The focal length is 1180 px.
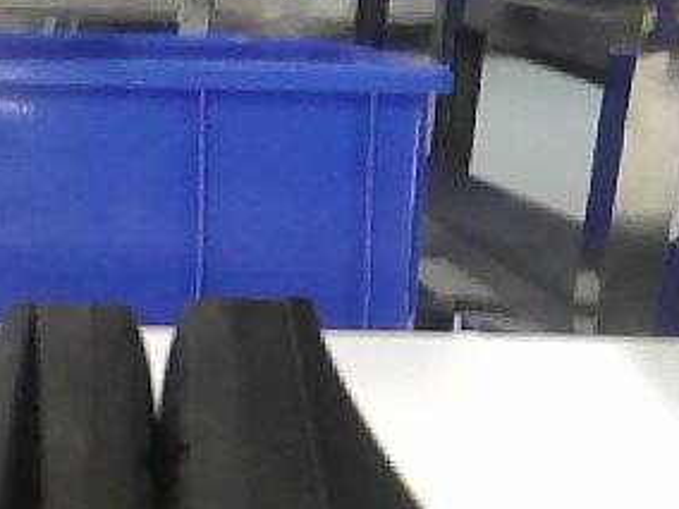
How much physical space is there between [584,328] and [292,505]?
28.07 inches

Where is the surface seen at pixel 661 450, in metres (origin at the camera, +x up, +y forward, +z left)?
(-0.085, 0.577, -0.140)

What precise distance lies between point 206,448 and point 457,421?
1.617 feet

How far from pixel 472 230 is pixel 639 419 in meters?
0.487

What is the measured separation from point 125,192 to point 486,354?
216 millimetres

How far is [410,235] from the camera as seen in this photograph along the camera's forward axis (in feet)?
2.355

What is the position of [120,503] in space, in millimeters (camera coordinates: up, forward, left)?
(-19, 91, 16)

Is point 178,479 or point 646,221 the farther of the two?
point 646,221

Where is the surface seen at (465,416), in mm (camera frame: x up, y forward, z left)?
(-74, 583, -56)

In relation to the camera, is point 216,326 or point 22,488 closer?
point 22,488

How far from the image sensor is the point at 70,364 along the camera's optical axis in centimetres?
10.5

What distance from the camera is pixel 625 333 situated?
2.547ft

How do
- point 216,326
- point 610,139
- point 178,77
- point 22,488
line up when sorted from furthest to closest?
point 610,139, point 178,77, point 216,326, point 22,488

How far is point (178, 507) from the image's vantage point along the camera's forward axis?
88 millimetres

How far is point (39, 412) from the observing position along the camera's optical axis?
9.8 centimetres

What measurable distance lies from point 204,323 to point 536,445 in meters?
0.475

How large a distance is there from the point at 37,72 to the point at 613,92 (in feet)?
1.121

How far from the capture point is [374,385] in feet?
1.960

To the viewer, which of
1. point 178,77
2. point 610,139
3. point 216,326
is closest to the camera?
point 216,326

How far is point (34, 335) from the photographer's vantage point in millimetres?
109

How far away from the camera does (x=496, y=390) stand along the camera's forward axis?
60.7cm

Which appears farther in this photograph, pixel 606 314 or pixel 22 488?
pixel 606 314

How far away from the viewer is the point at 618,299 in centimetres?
76.6
